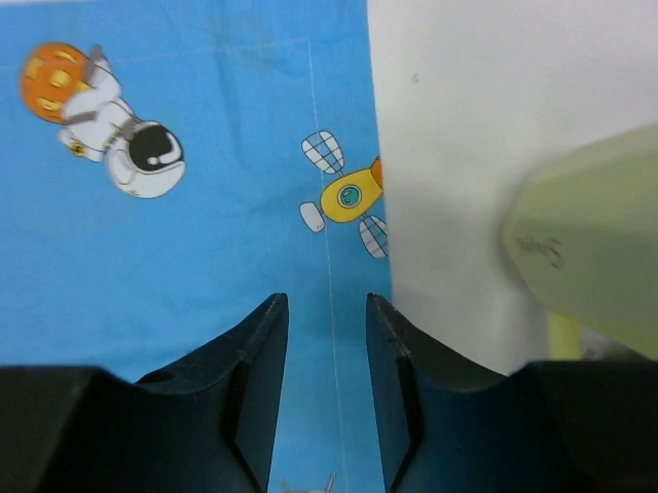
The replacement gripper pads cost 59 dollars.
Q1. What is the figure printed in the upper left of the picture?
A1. A cartoon astronaut

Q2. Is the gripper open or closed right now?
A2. The gripper is open, with a gap between its two fingers.

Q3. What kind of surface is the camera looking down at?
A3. It's looking at a blue cloth with printed designs, beside a plain whitish surface.

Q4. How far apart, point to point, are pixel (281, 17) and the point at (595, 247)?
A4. 16.5 cm

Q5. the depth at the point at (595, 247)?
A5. 12.7 cm

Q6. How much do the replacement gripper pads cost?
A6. The replacement gripper pads cost 59 dollars.

